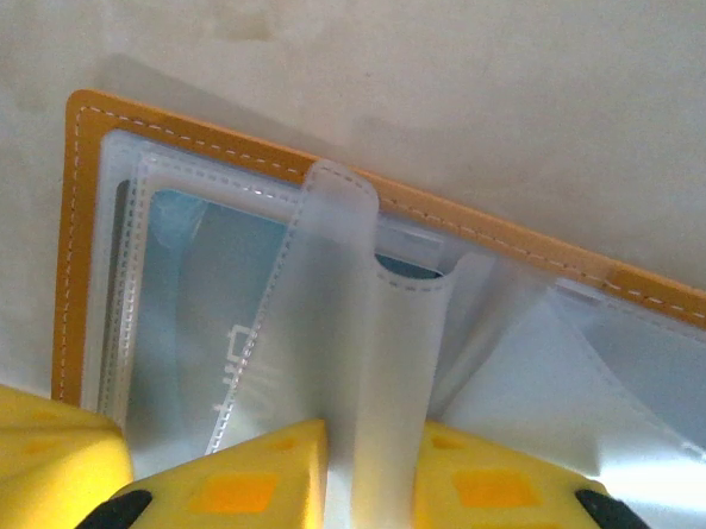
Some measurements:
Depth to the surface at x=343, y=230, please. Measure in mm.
76 millimetres.

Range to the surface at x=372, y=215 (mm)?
Maybe 75 millimetres.

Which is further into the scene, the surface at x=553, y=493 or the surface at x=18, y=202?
The surface at x=18, y=202 sits farther back.

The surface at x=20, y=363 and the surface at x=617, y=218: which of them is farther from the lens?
The surface at x=20, y=363 lies farther out.

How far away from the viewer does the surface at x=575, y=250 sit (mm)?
Roughly 73 millimetres.

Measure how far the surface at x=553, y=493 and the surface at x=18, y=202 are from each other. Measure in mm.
127 millimetres

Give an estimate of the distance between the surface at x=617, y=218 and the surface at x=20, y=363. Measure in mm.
~146 millimetres

